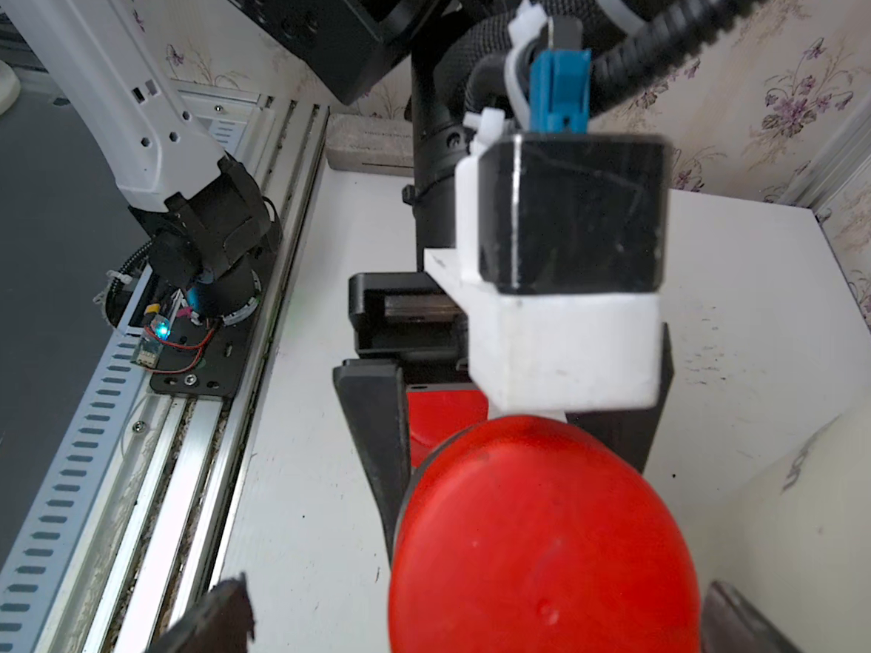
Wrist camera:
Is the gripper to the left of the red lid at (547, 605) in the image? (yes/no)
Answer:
yes
